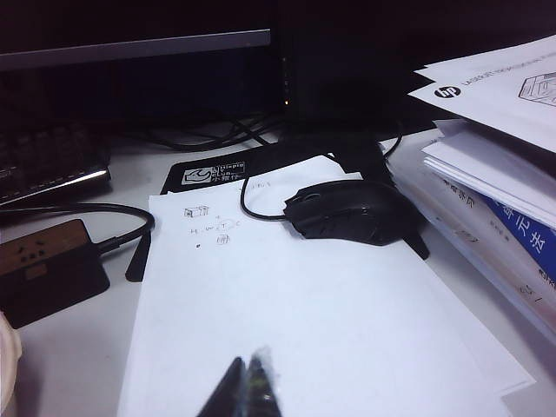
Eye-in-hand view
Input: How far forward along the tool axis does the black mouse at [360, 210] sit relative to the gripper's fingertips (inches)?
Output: 9.0 in more.
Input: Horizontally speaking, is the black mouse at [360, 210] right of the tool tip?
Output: yes
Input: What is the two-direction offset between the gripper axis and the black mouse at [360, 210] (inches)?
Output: Go 2.8 in to the right and 3.9 in down.
